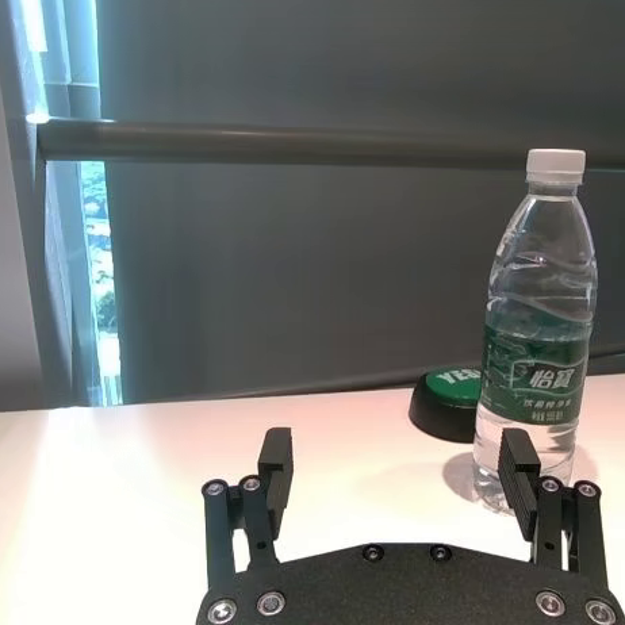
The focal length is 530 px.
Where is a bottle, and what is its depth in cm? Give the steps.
Position in the image: (543, 283)
Edges: (486, 325), (588, 334)
Apparent span = sqrt((588 - 486)^2 + (334 - 325)^2) = 102 px
Physical span ≈ 5.7 cm
Depth = focal length * physical span / apparent span = 530 * 5.7 / 102 = 29.6 cm
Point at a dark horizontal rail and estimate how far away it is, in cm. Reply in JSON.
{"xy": [62, 138], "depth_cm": 56.2}
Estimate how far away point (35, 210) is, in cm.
51.7
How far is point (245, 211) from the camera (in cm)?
91.2
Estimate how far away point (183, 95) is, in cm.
82.7
